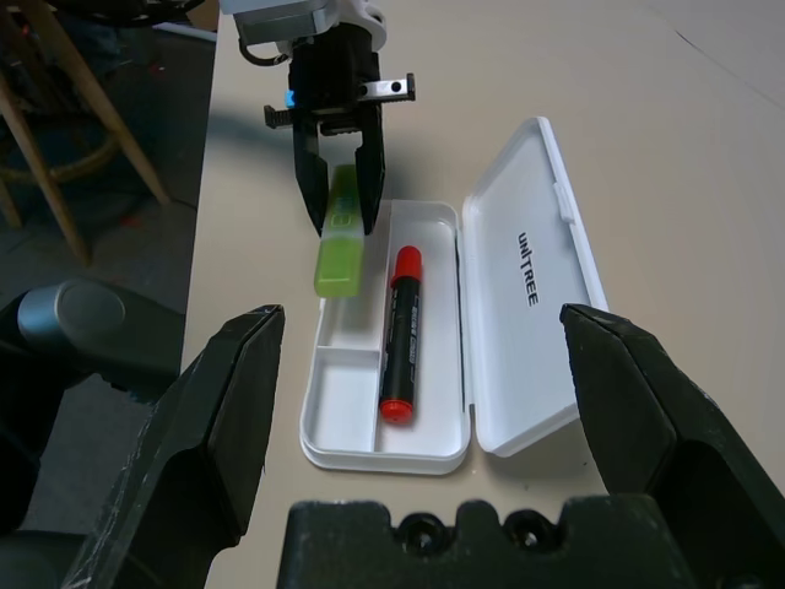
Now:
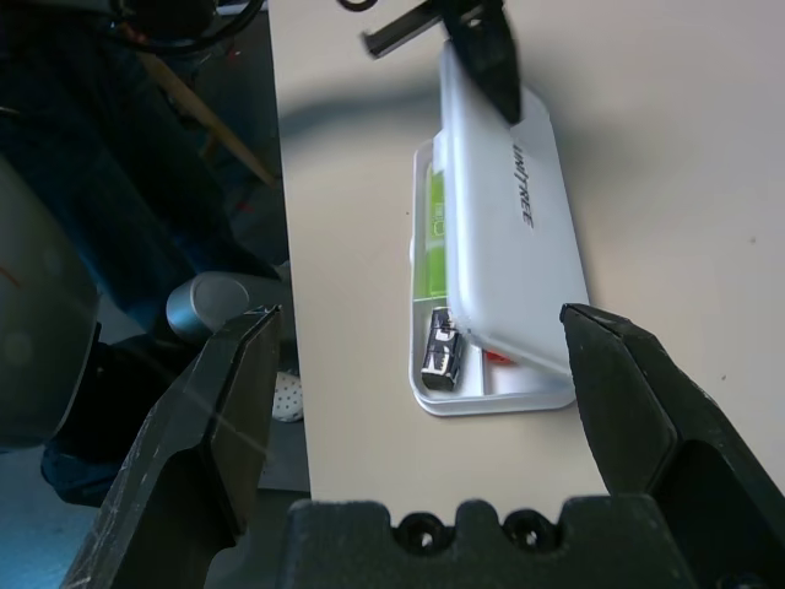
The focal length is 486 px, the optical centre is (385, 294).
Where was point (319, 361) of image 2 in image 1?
hidden
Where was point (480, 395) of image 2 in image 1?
[369, 451]
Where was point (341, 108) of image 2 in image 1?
[273, 147]
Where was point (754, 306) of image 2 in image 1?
hidden
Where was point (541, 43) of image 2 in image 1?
[467, 141]
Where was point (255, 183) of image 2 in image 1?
[146, 200]
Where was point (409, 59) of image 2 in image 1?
hidden
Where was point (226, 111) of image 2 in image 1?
[134, 120]
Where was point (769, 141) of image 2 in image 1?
[635, 268]
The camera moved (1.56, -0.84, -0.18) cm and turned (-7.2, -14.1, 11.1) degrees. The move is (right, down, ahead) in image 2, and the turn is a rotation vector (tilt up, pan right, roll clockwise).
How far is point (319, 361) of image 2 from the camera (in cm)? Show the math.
In image 1: hidden, so can't triangulate
Depth ~ 28.6 cm
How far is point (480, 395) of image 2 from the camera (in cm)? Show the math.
In image 1: (369, 451)
Lens distortion: small
Without the rotation = (369, 451) rotated by (7.2, 14.1, -11.1) degrees = (513, 378)
Disparity in x = 513 - 480 = 33 px
Pixels from centre = 513 - 385 = 128 px
Depth = (focal length * move right - pixels from centre * move ahead) / disparity = (486 * 1.56 - 128 * (-0.18)) / 33 = (758.16 - (-23.04)) / 33 = 781.2 / 33 = 23.7 cm
